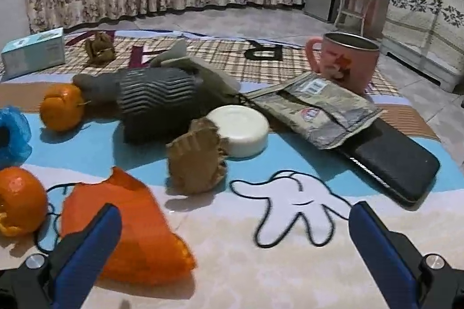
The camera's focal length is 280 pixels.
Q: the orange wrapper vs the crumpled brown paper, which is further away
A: crumpled brown paper
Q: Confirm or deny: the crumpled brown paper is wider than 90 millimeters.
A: no
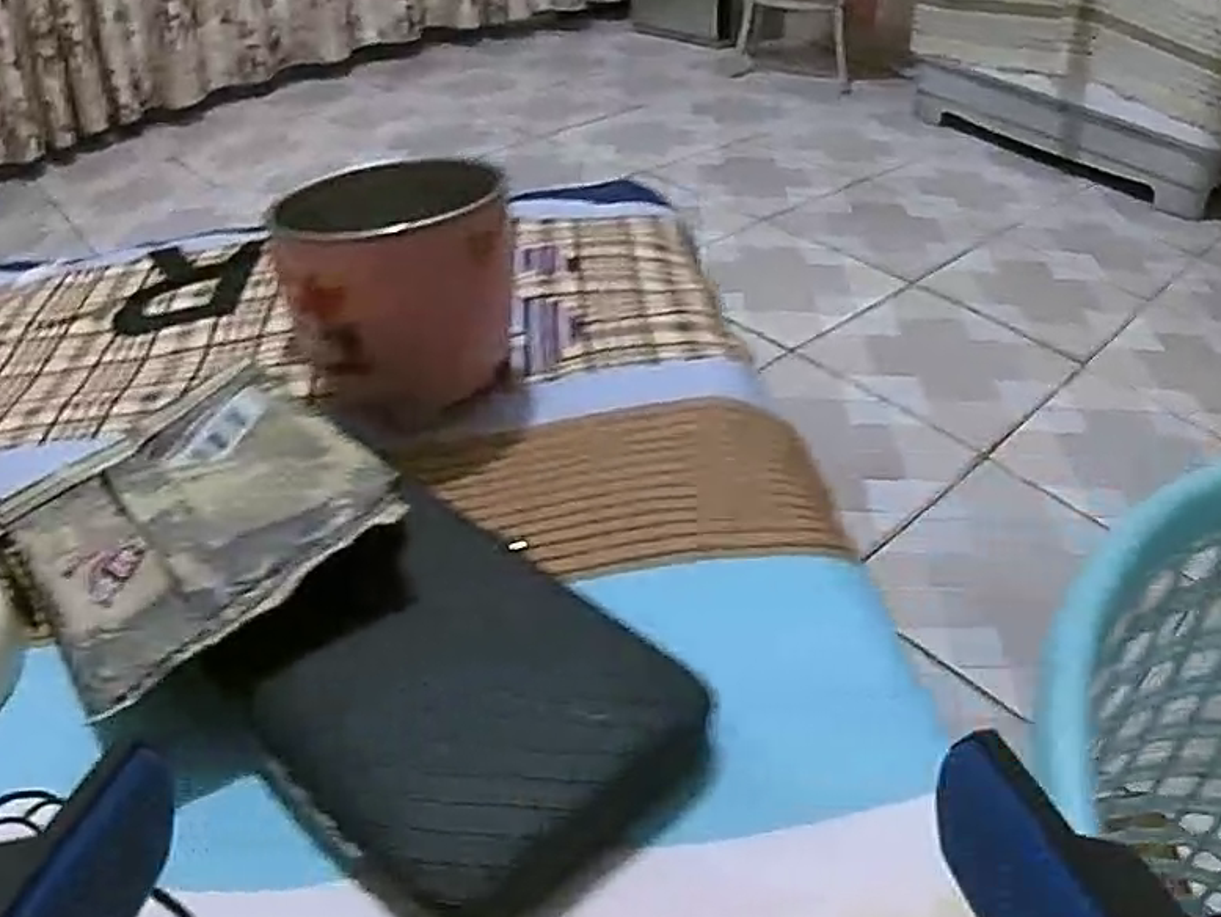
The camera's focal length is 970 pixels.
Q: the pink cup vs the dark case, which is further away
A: pink cup
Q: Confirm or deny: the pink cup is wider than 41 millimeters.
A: yes
